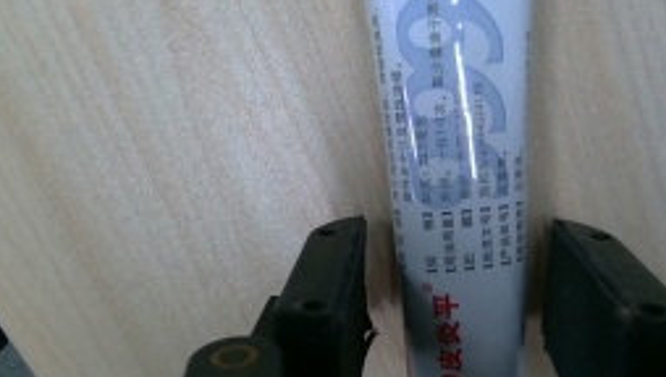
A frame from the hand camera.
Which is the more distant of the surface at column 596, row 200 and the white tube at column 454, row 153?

The surface at column 596, row 200 is further away.

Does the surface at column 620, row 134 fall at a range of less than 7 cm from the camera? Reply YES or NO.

NO

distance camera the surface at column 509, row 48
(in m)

It's roughly 0.081 m from the lens.

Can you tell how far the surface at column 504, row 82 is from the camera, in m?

Looks like 0.078 m.

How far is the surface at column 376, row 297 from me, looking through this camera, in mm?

The camera is 103 mm from the surface at column 376, row 297.

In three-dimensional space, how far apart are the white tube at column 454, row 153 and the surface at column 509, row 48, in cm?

Roughly 1.7 cm.

